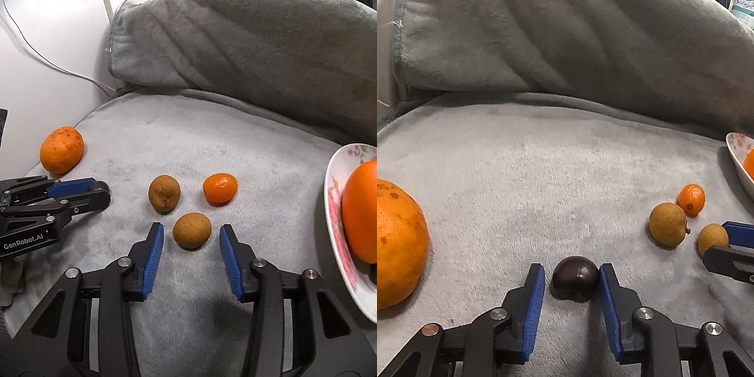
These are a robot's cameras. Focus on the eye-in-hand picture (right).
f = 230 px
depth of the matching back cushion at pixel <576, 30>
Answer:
about 7.8 in
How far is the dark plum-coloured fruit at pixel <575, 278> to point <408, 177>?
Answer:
about 5.9 in
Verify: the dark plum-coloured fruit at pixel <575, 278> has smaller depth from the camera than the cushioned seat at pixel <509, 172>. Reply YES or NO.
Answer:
YES
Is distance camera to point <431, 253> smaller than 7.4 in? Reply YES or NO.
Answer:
YES
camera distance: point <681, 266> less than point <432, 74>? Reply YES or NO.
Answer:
YES
